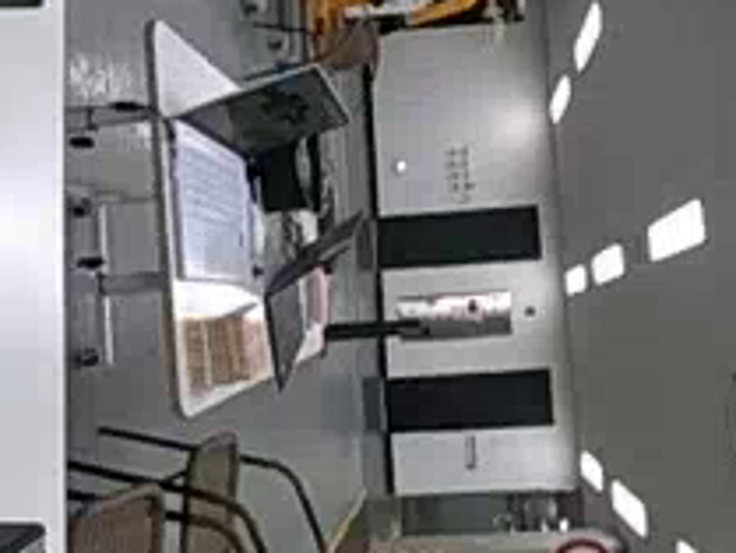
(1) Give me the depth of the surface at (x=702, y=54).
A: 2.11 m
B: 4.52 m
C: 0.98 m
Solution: B
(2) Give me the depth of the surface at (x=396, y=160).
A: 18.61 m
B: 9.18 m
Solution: B
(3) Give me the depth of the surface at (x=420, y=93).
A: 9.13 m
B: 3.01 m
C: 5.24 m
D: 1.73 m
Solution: A
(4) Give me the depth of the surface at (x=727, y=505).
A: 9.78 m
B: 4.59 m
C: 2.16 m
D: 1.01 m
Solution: B
